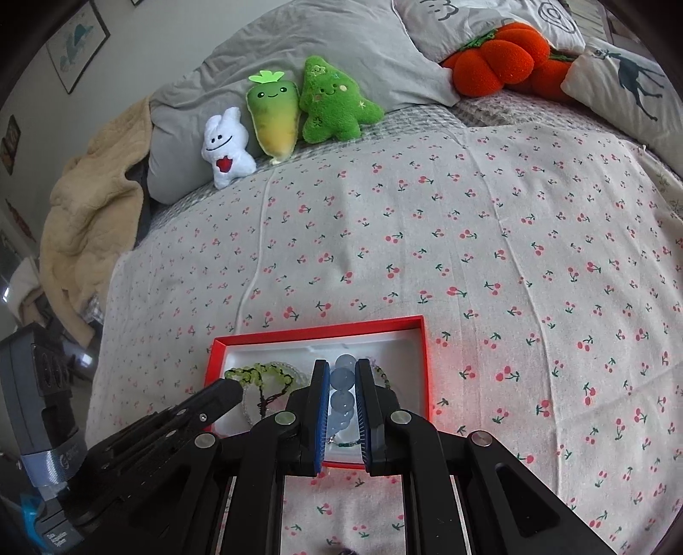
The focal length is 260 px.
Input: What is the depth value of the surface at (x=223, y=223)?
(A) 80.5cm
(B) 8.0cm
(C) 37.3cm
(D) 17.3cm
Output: C
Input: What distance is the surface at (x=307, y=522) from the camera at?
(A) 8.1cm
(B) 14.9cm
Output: B
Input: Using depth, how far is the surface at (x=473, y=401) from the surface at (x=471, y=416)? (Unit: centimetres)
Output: 1.1cm
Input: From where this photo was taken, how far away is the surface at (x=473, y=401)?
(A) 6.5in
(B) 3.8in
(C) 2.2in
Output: A
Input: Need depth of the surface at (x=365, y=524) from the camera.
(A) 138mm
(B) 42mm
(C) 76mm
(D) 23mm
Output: A
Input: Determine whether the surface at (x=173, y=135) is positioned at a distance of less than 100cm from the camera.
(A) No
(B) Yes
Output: B
